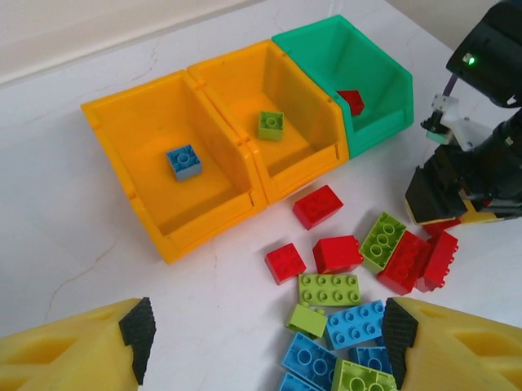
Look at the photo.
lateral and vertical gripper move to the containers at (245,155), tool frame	Left by 1.9 cm and down by 3.0 cm.
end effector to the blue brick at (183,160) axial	28.5 cm.
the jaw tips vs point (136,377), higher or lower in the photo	Higher.
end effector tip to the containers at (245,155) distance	23.5 cm.
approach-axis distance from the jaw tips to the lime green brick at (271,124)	34.8 cm.
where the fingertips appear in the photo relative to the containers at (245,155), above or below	Below.
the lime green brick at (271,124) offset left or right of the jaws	Right by 0.9 cm.
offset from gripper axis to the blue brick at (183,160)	Left by 9.4 cm and down by 5.4 cm.
